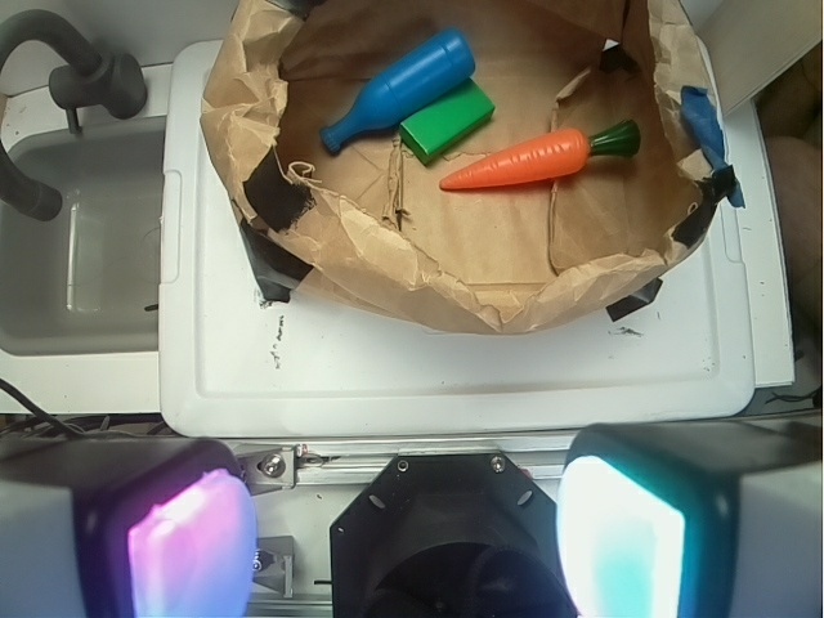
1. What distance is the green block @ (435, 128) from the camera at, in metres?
0.280 m, roughly.
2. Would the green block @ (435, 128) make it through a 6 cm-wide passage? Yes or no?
yes
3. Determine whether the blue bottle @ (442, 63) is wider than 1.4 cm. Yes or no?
yes
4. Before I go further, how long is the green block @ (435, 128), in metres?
0.064 m or so.
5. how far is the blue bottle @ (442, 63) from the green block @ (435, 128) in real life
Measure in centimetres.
It comes to 3.9 cm.
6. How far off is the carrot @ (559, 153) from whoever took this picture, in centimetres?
26.5 cm from the camera.
